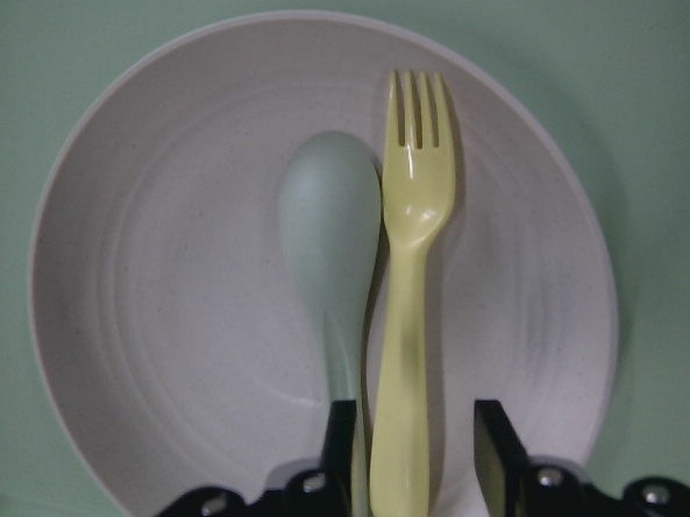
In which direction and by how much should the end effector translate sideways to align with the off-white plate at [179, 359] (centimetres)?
left 8.8

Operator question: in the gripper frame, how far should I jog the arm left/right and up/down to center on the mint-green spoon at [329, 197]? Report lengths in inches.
left 1.0, up 2.7

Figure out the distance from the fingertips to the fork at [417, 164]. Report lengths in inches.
3.3

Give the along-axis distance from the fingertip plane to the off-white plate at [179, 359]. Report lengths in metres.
0.049

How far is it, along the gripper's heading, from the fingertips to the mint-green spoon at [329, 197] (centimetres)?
2.0

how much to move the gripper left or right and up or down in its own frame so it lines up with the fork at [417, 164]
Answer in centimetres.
right 0.2, up 8.0

